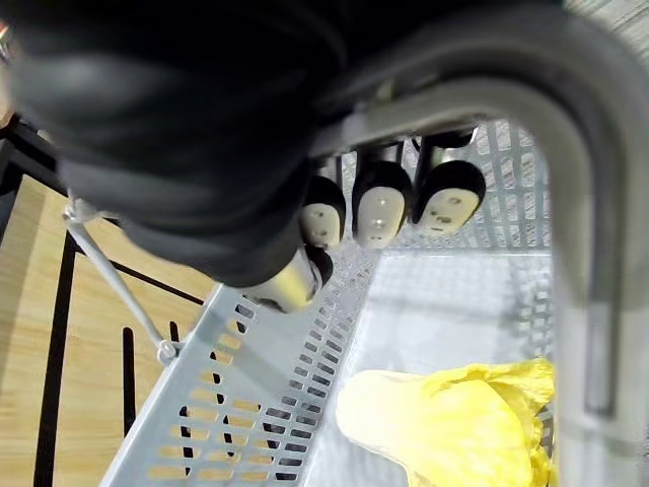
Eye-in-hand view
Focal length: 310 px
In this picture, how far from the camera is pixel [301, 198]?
7.3 cm

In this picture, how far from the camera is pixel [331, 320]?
32.5 cm

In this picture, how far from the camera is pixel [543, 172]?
21.2 cm

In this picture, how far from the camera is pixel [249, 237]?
6.9 cm

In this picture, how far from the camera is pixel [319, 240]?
10.2 cm

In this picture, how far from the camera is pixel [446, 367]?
29.7 cm

